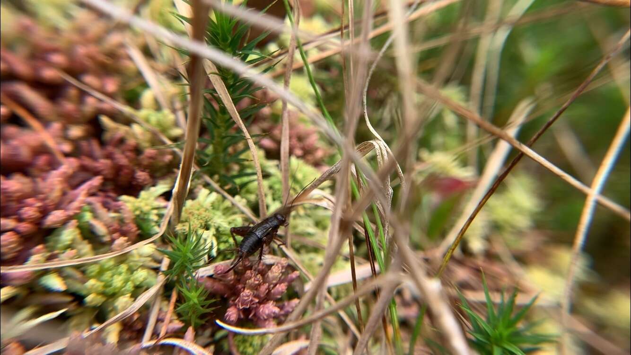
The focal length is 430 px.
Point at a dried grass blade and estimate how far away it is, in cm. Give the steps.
Position in the image: (489, 170)
Opposite edges: (441, 254), (529, 98)
Apparent size = √((529 - 441)² + (254 - 98)²) = 179 px
Real size ≈ 3.9 cm
Depth = focal length · real size / apparent size = 430 · 3.9 / 179 = 9.4 cm
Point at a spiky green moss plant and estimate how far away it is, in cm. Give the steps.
Position in the image: (186, 277)
Opposite edges: (188, 226), (195, 326)
Apparent size = √((195 - 188)² + (326 - 226)²) = 100 px
Real size ≈ 1.4 cm
Depth = focal length · real size / apparent size = 430 · 1.4 / 100 = 6.0 cm
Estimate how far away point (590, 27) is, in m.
0.111
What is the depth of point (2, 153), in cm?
6.8
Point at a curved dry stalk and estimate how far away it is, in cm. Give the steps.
Position in the image: (155, 133)
Opposite edges: (58, 73), (255, 218)
Apparent size = √((255 - 58)² + (218 - 73)²) = 245 px
Real size ≈ 4.4 cm
Depth = focal length · real size / apparent size = 430 · 4.4 / 245 = 7.7 cm
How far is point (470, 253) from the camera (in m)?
0.093
